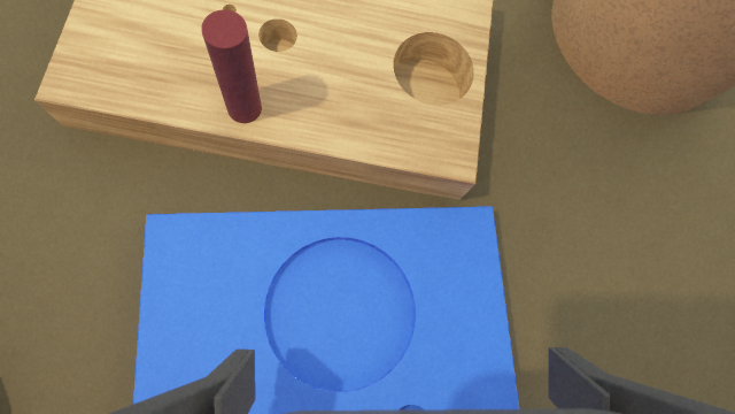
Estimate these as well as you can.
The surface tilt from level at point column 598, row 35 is 87°.
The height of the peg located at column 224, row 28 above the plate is 2 inches.
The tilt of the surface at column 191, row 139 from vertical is 0°.
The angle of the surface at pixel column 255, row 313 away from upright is 90°.
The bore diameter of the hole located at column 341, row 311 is 2 inches.
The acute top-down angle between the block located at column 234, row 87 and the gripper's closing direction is 9°.
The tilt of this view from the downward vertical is 18°.
